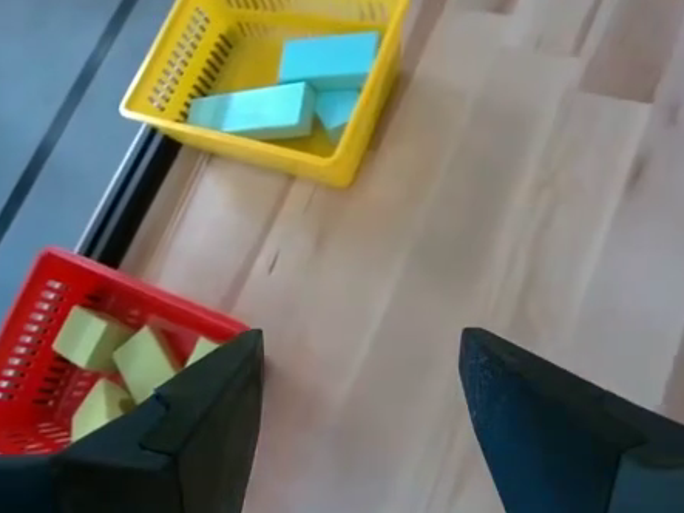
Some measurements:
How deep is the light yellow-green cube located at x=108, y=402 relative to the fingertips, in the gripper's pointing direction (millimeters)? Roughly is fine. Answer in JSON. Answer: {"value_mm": 126}
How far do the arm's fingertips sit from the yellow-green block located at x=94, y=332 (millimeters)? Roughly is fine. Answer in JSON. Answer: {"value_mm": 233}
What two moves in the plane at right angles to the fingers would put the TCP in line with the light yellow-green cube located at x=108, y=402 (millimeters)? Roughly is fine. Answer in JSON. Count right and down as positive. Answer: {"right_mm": -124, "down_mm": 102}
